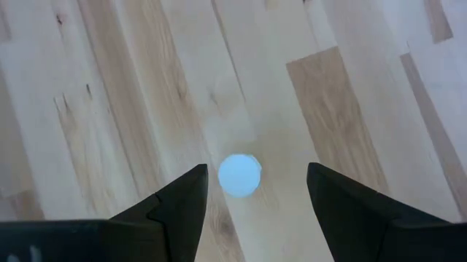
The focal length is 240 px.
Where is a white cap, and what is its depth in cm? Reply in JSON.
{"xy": [239, 175], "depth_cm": 14.6}
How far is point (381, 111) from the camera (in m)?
0.20
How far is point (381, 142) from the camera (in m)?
0.20
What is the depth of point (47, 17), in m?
0.23
